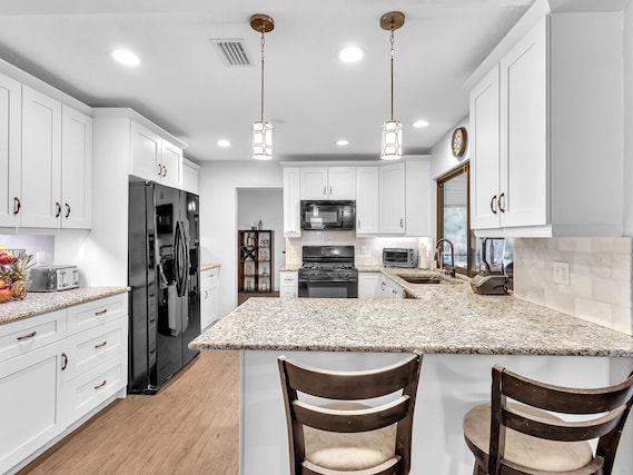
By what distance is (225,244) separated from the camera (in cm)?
535

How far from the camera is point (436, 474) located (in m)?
1.43

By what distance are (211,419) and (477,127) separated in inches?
103

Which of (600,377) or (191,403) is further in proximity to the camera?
(191,403)

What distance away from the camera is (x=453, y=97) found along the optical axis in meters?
2.82

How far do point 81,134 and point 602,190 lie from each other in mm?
3364

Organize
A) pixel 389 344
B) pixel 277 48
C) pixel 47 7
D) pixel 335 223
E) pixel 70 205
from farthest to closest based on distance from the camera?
pixel 335 223
pixel 70 205
pixel 277 48
pixel 47 7
pixel 389 344

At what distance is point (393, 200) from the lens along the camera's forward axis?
4.73 metres

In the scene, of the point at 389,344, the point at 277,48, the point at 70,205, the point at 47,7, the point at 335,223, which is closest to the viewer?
the point at 389,344

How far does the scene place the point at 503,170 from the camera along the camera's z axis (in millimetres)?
1726

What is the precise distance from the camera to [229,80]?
2528 millimetres

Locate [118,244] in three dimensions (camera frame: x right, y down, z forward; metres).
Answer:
(-1.61, 0.05, 2.94)

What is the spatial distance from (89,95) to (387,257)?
3680mm

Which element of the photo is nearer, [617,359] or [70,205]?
[617,359]

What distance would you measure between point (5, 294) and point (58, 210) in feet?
2.24

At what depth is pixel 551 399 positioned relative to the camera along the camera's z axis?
36.7 inches

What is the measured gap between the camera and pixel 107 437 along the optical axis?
7.76ft

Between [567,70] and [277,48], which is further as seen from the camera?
[277,48]

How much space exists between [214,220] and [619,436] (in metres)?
5.03

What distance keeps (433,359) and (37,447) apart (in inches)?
89.3

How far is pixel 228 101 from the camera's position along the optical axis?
2.94 metres

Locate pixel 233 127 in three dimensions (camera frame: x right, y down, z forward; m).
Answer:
(-0.84, -1.12, 3.66)

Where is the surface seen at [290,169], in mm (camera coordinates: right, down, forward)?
(-345, -922, 4891)
